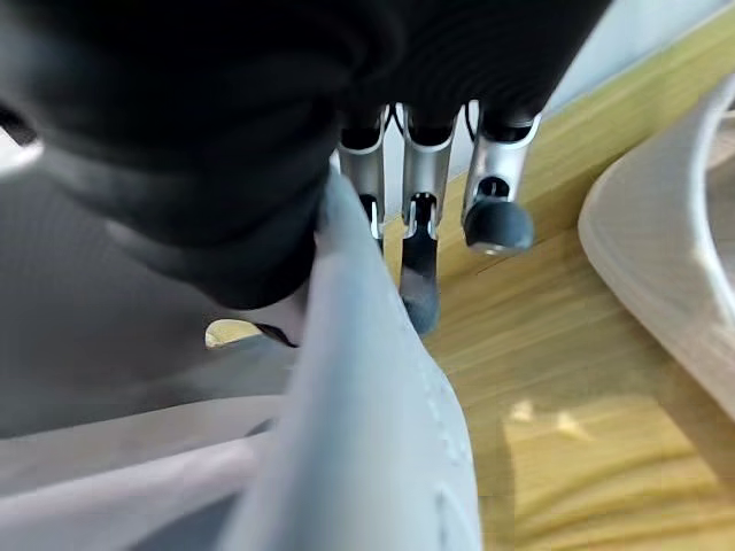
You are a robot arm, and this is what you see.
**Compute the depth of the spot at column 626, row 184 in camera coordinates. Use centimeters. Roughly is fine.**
19

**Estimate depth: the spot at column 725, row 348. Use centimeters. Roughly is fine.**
12

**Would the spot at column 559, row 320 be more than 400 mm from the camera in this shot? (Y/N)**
N

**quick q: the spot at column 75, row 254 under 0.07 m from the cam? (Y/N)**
N

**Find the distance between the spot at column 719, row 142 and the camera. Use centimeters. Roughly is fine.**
15

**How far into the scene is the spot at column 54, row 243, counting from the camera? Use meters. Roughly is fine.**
0.09

